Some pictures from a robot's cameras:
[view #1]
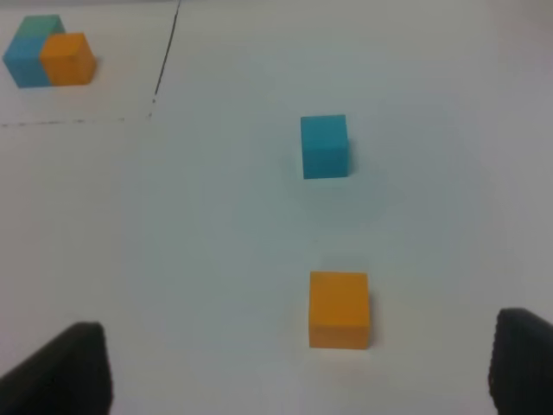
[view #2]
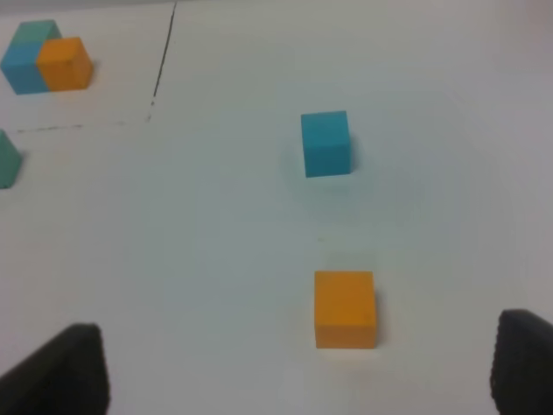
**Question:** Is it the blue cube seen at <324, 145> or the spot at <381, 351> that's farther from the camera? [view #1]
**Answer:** Looks like the blue cube seen at <324, 145>.

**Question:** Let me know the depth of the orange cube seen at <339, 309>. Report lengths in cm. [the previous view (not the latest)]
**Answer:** 34.7 cm.

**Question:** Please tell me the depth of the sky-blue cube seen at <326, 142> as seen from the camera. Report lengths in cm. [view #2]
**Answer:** 44.3 cm from the camera.

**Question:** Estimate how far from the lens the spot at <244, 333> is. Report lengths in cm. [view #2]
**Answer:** It's about 37.7 cm away.

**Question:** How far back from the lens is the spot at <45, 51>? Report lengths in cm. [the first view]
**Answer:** Estimated at 53.7 cm.

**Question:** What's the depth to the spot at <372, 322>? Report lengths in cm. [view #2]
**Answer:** About 34.0 cm.

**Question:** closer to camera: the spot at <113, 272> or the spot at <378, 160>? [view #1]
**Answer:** The closer one is the spot at <113, 272>.

